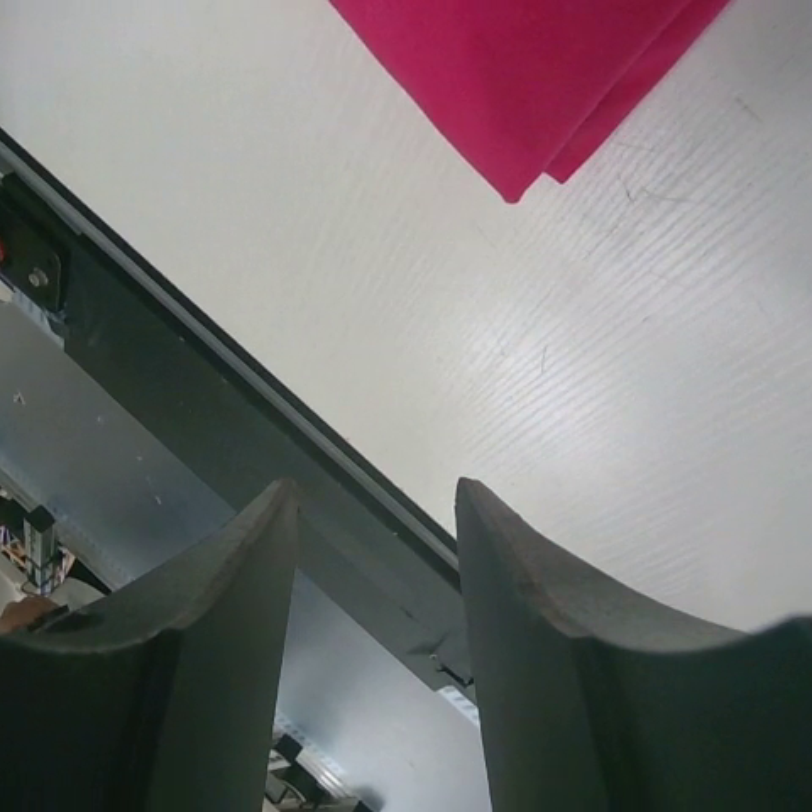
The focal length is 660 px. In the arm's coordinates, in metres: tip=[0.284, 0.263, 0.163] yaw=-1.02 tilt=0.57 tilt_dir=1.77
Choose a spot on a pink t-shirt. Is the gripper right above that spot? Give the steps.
Pink t-shirt: pixel (550, 68)
Where the gripper would land: (590, 229)
Error right in the picture: about -0.014 m
Error up in the picture: about 0.061 m
Picture right, in the arm's axes = (cos(yaw), sin(yaw)) = (cos(-1.02), sin(-1.02)) = (0.523, -0.852)
Picture up, in the arm's axes = (-sin(yaw), cos(yaw)) = (0.852, 0.523)
Move = error right * picture right + error up * picture up = -0.014 * (0.523, -0.852) + 0.061 * (0.852, 0.523) = (0.045, 0.044) m
New position = tip + move = (0.284, 0.263) + (0.045, 0.044) = (0.329, 0.307) m
Length of the move = sqrt(0.045^2 + 0.044^2) = 0.063 m
Lined up (within 0.02 m)? 0.063 >= 0.02, so no
